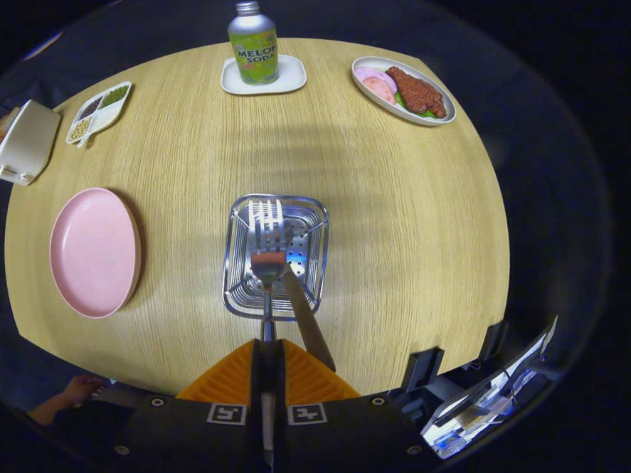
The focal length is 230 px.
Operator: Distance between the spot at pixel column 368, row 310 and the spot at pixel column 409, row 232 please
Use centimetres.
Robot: 12.3 cm.
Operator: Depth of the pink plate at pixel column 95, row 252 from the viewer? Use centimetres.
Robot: 22.2 cm.
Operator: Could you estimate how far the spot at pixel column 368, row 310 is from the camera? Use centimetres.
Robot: 26.9 cm.
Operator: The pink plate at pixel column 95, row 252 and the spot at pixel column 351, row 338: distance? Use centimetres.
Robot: 38.2 cm.
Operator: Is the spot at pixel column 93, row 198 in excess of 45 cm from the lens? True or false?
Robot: False.
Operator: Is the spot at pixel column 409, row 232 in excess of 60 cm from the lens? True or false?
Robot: False.
